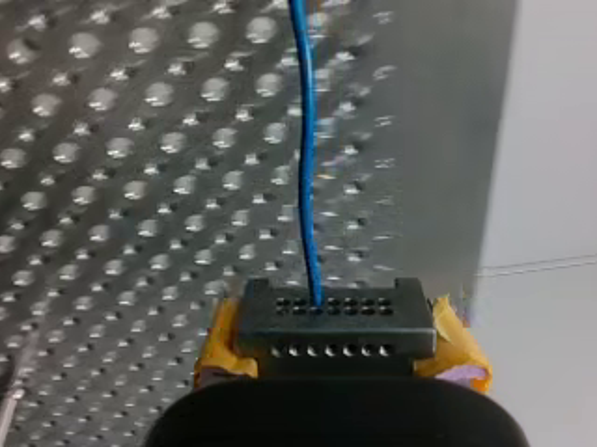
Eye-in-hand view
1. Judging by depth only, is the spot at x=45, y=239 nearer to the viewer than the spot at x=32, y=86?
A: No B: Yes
A
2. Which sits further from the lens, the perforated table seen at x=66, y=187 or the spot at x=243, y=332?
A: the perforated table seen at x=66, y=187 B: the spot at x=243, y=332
A
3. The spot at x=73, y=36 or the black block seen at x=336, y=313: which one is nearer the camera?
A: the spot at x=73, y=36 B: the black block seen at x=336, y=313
B
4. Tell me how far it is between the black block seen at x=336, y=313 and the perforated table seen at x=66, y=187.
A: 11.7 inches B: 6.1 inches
B
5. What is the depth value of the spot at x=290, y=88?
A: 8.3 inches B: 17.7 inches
A
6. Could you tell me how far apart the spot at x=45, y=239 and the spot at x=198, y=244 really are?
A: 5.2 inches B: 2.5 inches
B
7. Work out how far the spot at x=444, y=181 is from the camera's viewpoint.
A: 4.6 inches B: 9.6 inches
B
